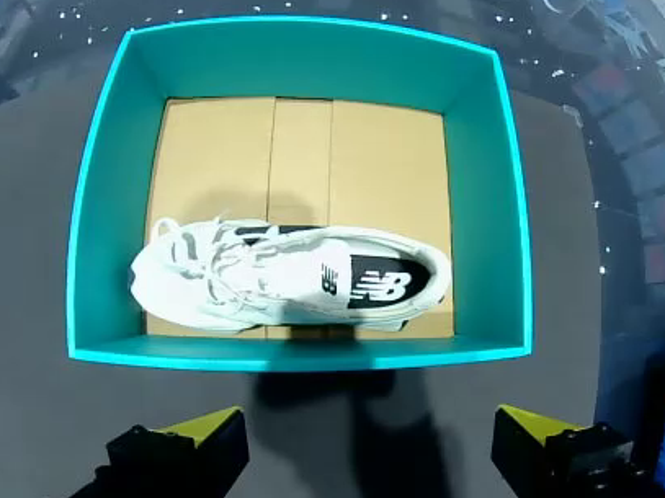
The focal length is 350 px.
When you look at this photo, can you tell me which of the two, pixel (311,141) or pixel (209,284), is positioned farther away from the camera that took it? pixel (311,141)
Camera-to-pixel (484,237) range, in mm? 319mm
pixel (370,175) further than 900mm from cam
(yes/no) no
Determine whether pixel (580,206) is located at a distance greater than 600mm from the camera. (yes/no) no
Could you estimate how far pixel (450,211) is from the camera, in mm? 397mm
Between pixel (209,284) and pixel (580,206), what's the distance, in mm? 520mm
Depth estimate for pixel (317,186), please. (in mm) 382mm
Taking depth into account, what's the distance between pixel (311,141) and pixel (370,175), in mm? 79mm
